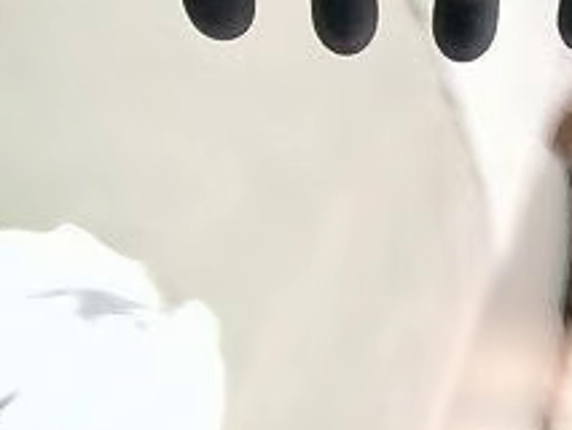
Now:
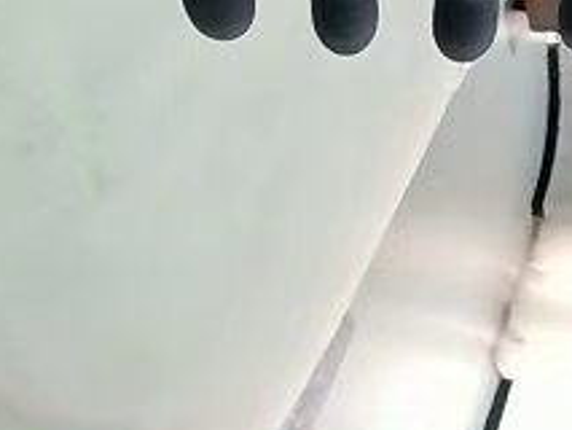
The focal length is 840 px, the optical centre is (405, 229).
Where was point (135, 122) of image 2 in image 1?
[238, 407]
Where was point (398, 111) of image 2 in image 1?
[449, 317]
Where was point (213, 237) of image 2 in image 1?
out of view
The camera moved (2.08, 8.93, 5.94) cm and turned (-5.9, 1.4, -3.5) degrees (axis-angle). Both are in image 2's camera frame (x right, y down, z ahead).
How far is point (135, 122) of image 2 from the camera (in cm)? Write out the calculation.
In image 1: (238, 407)
Lens distortion: small
Without the rotation = (238, 407) rotated by (5.9, -1.4, 3.5) degrees = (211, 308)
Shift in y = 308 - 122 = 186 px
Pixels from centre = 308 - 229 = 79 px
Depth = (focal length · move down - pixels from centre · move ahead) / shift = (840 · 8.93 - 79 · 5.94) / 186 = (7501.2 - 469.26) / 186 = 7031.94 / 186 = 37.8 cm
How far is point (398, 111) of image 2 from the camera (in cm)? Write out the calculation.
In image 1: (449, 317)
Lens distortion: small
Without the rotation = (449, 317) rotated by (5.9, -1.4, 3.5) degrees = (425, 232)
Shift in y = 232 - 111 = 121 px
Pixels from centre = 232 - 229 = 3 px
Depth = (focal length · move down - pixels from centre · move ahead) / shift = (840 · 8.93 - 3 · 5.94) / 121 = (7501.2 - 17.82) / 121 = 7483.38 / 121 = 61.8 cm
